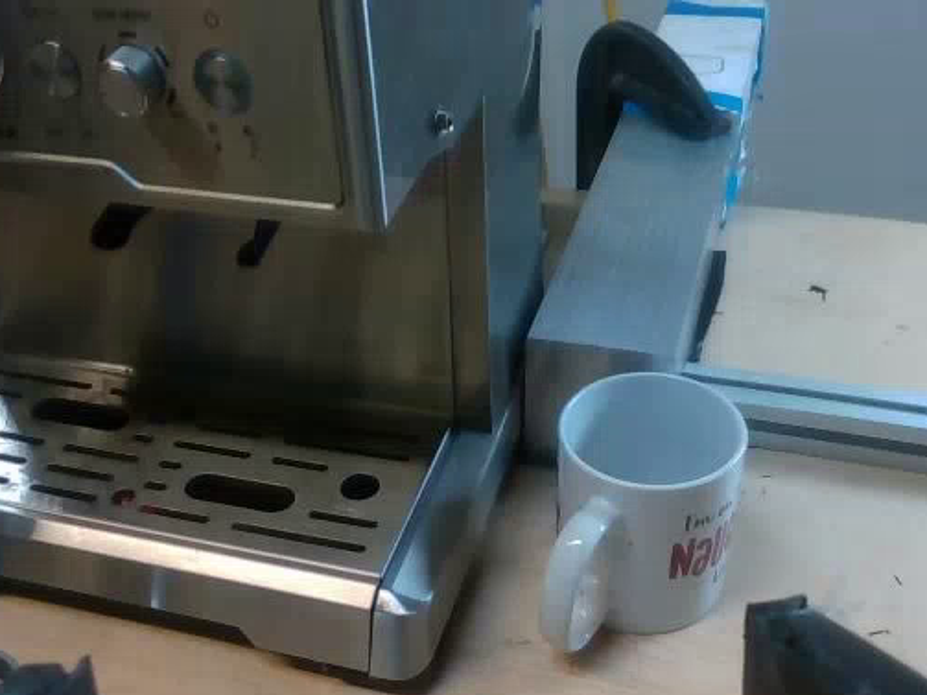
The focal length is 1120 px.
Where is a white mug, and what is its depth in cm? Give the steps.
Pixel: (653, 447)
Edge pixels: (634, 631), (658, 374)
Size in the image = √((658 − 634)² + (631 − 374)²) = 258 px
Real size ≈ 12.0 cm
Distance = focal length × real size ÷ size in the image = 1120 × 12.0 ÷ 258 = 52.1 cm
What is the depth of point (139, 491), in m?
0.548
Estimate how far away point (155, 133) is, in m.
0.383
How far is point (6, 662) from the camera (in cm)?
50.8
